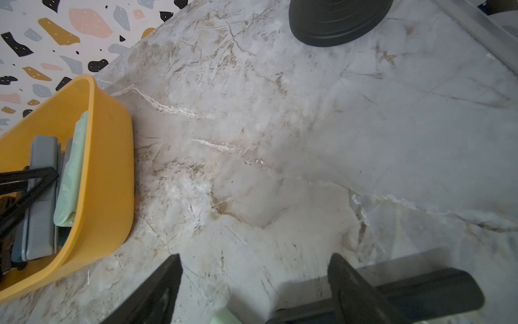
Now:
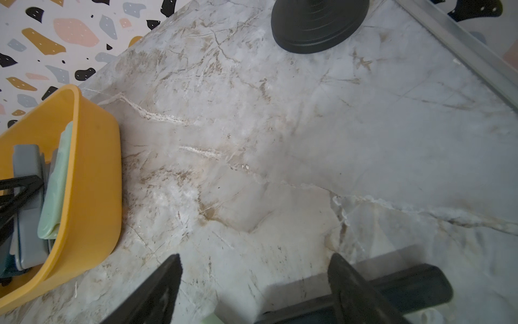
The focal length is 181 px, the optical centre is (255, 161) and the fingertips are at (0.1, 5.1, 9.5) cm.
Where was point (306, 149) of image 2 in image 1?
[323, 145]
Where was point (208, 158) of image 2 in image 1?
[221, 151]
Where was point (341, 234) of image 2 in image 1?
[360, 234]
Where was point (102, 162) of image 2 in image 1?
[116, 152]
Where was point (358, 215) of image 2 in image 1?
[379, 214]
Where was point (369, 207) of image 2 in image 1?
[391, 207]
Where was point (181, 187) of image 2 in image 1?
[193, 180]
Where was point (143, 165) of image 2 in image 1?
[155, 157]
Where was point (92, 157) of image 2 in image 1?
[106, 147]
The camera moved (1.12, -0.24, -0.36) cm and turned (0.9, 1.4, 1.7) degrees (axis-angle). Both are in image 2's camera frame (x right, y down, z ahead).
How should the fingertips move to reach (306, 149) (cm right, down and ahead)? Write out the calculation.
Match in image 1: (323, 145)
Lens distortion: small, but non-square pixels can throw off triangulation
Estimated depth ≈ 18.5 cm
Right of the camera = (x - centre x) · depth / focal length = (306 - 255) · 18.5 / 181 = 5.2 cm
Down from the camera = (y - centre y) · depth / focal length = (149 - 161) · 18.5 / 181 = -1.2 cm
Offset = (right, down, depth) - fingertips = (5.2, -1.2, 18.5) - (0.1, 5.1, 9.5) = (5.1, -6.3, 9.0) cm
Between the fingers? no
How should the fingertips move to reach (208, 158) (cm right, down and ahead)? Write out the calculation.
Match in image 1: (221, 151)
Lens distortion: small
Without the rotation = (221, 151) rotated by (-0.9, -1.4, -1.7) degrees = (216, 155)
Parallax in x = 216 - 208 = 8 px, too small to triangulate
Estimated depth ≈ 22.4 cm
Right of the camera = (x - centre x) · depth / focal length = (208 - 255) · 22.4 / 181 = -5.8 cm
Down from the camera = (y - centre y) · depth / focal length = (158 - 161) · 22.4 / 181 = -0.4 cm
Offset = (right, down, depth) - fingertips = (-5.8, -0.4, 22.4) - (0.1, 5.1, 9.5) = (-5.9, -5.5, 12.9) cm
Between the fingers? no
